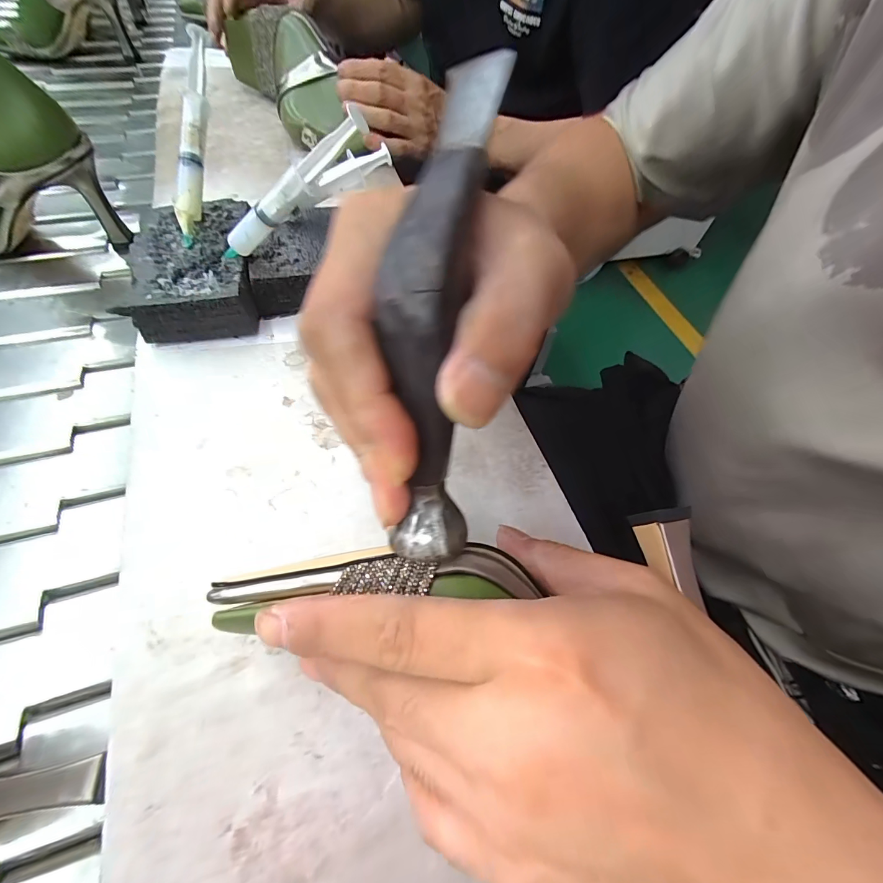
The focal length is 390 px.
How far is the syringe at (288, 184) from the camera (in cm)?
24.9
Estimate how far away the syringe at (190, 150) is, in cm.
28.4
